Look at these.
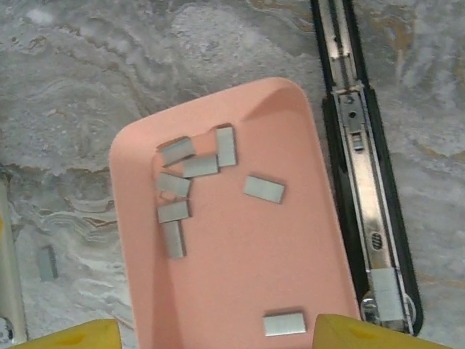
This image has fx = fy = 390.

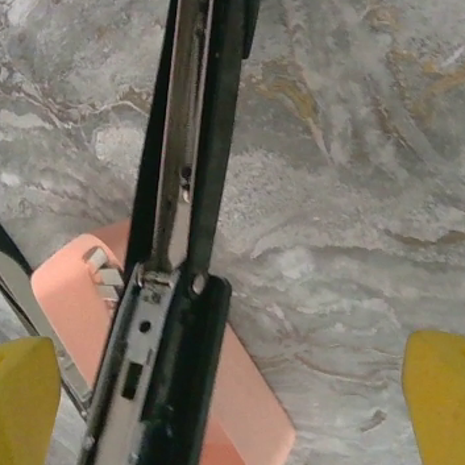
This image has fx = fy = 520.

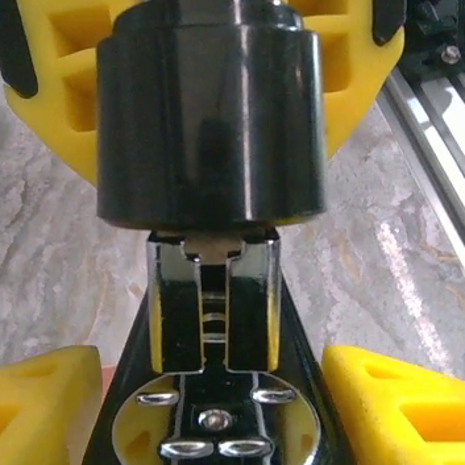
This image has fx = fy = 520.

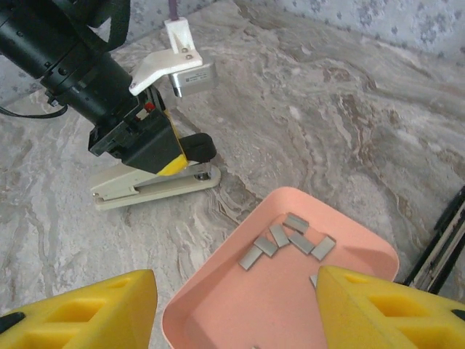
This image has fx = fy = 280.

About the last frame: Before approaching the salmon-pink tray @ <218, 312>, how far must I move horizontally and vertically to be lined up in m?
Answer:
0.015 left, 0.160 down
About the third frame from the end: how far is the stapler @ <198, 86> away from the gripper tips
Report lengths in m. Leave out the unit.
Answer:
0.094
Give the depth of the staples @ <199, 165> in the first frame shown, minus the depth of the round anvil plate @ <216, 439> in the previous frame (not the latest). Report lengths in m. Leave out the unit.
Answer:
0.203
